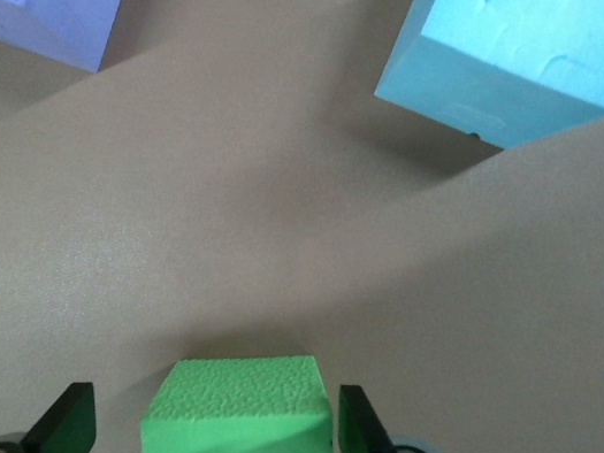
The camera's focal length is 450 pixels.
Measured at the fingertips, my distance to the green block seen at (238,436) is 2.9 centimetres.
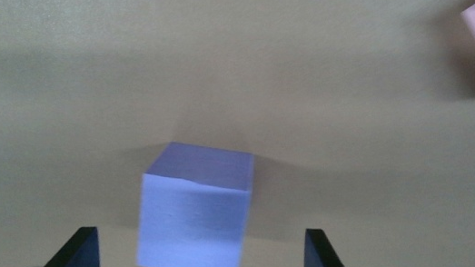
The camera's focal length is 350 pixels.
Measured at the fingertips, my distance to the purple block is 3.3 centimetres.
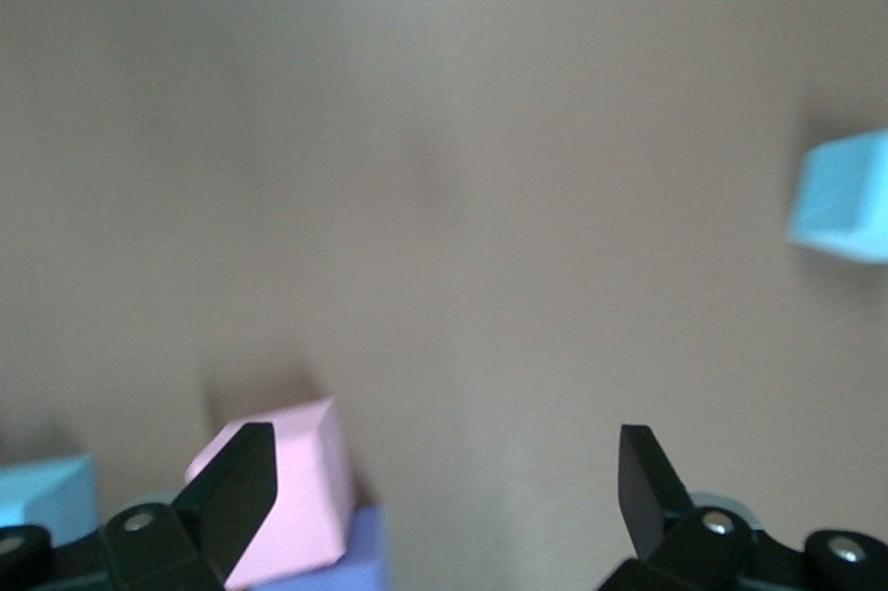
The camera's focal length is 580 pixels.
Measured at the fingertips, my distance to the pink block seen at (292,487) is 13.9 centimetres.
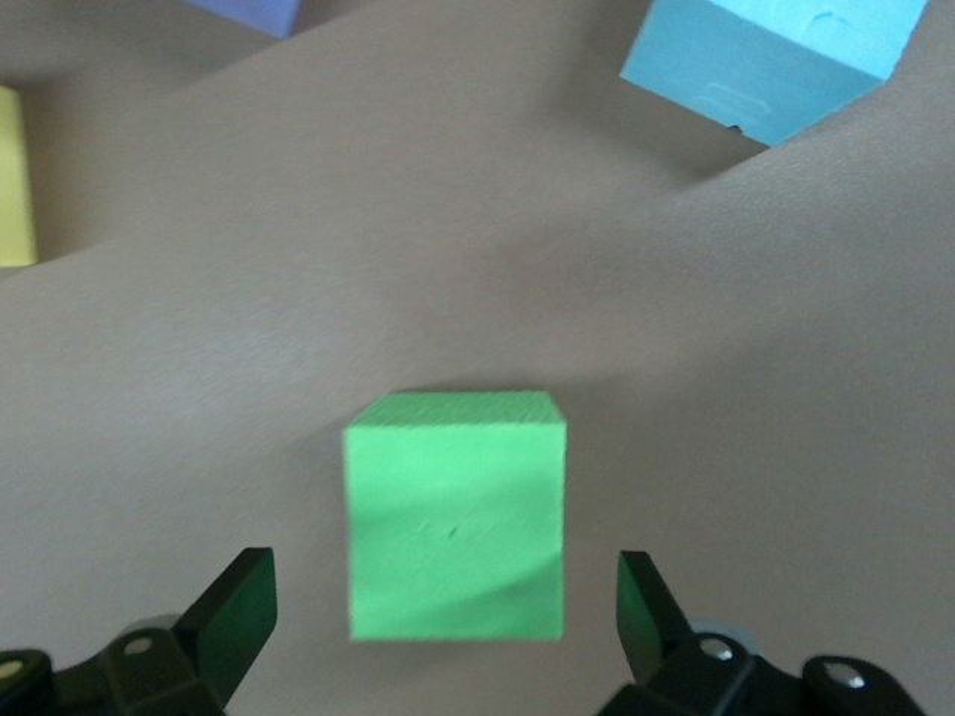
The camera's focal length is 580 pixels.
Measured at the fingertips, my distance to the green block is 2.1 centimetres.
